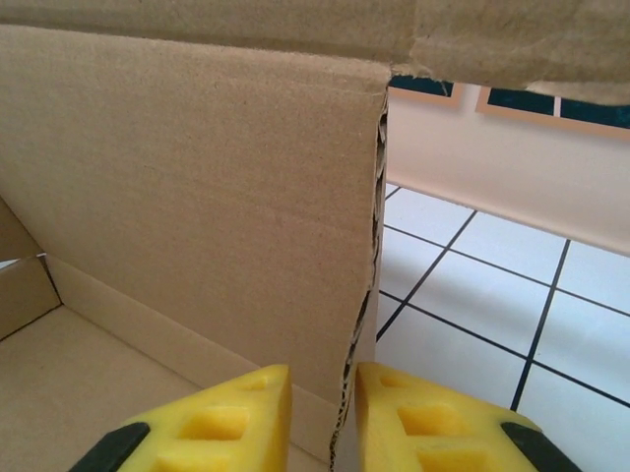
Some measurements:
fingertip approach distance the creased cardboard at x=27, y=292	6.7 in
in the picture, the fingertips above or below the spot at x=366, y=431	above
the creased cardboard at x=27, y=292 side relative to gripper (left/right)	left
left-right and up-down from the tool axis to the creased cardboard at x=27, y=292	left by 8.5 in; down by 3.5 in
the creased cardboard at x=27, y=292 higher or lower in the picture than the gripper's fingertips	higher
